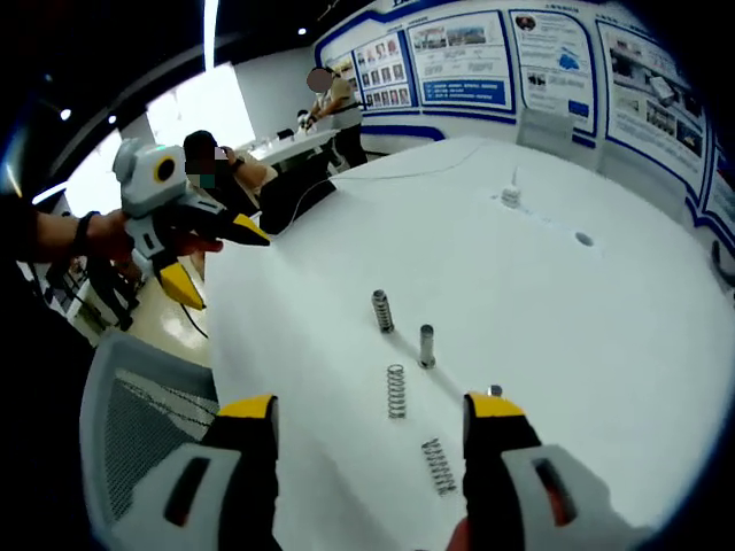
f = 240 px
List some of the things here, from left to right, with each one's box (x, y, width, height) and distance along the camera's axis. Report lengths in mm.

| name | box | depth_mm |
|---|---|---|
| metal coil spring | [387, 364, 20, 55] | 205 |
| metal bolt | [419, 325, 16, 43] | 213 |
| metal coil spring | [421, 439, 36, 57] | 138 |

